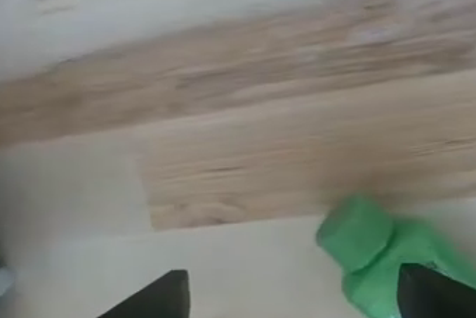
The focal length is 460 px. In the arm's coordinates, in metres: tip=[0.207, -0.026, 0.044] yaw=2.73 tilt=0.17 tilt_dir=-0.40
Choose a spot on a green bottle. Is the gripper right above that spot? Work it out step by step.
Green bottle: pixel (374, 241)
Spot straight below the gripper: (311, 180)
Offset right in the image: about 0.023 m
Offset up in the image: about -0.015 m
Image right, in the arm's axes = (cos(yaw), sin(yaw)) = (cos(2.73), sin(2.73)) = (-0.916, 0.400)
Image up, in the arm's axes = (-sin(yaw), cos(yaw)) = (-0.400, -0.916)
Move = offset right * image right + offset up * image up = 0.023 * (-0.916, 0.400) + (-0.015) * (-0.400, -0.916) = (-0.015, 0.023) m
New position = tip + move = (0.207, -0.026) + (-0.015, 0.023) = (0.192, -0.003) m
Length of the move = sqrt((-0.015)^2 + 0.023^2) = 0.027 m
Lined up (within 0.02 m)? 0.027 >= 0.02, so no
